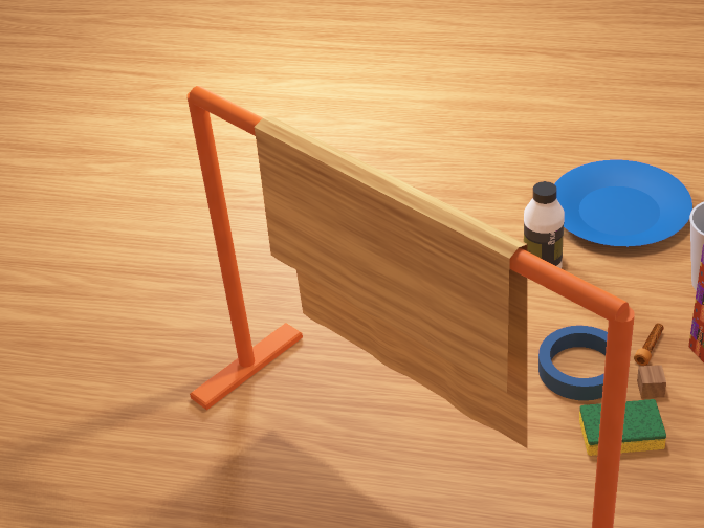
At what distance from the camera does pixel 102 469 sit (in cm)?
139.6

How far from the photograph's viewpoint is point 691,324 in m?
1.44

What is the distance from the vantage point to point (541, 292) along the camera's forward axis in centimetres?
156.5

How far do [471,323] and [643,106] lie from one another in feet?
2.97

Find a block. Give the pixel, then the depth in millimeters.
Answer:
(652,381), 1398 millimeters

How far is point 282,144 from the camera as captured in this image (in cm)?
115.4

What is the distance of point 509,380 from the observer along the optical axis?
3.747ft

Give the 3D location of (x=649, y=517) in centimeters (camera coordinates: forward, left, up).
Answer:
(128.5, -31.5, -26.9)

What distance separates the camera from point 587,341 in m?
1.48

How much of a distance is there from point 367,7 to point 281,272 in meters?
0.72

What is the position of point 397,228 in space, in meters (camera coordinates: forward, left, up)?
(1.091, -0.041, 0.031)

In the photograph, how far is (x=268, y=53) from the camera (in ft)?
6.80

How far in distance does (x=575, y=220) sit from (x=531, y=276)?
685mm

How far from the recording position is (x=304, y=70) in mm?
2023

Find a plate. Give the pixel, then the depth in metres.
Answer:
[622, 202], 1.686 metres

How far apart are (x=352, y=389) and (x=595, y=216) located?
0.45 metres

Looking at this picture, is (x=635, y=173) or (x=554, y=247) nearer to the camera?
(x=554, y=247)

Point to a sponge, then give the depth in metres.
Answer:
(636, 426), 1.349 metres
